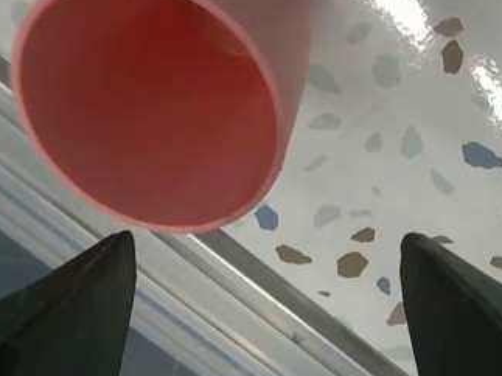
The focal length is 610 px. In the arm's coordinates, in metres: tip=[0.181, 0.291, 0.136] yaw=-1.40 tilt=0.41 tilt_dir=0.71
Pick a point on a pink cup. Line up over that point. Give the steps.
Pink cup: at (160, 64)
Spot straight below the gripper: (334, 67)
Error right in the image: about -0.057 m
Error up in the image: about 0.014 m
Image right, in the arm's axes = (cos(yaw), sin(yaw)) = (cos(-1.40), sin(-1.40)) = (0.170, -0.985)
Image up, in the arm's axes = (-sin(yaw), cos(yaw)) = (0.985, 0.170)
Move = error right * image right + error up * image up = -0.057 * (0.170, -0.985) + 0.014 * (0.985, 0.170) = (0.004, 0.059) m
New position = tip + move = (0.181, 0.291) + (0.004, 0.059) = (0.185, 0.350) m
Distance to move = sqrt(0.004^2 + 0.059^2) = 0.059 m
Lined up before moving (within 0.02 m)? 0.059 >= 0.02, so no
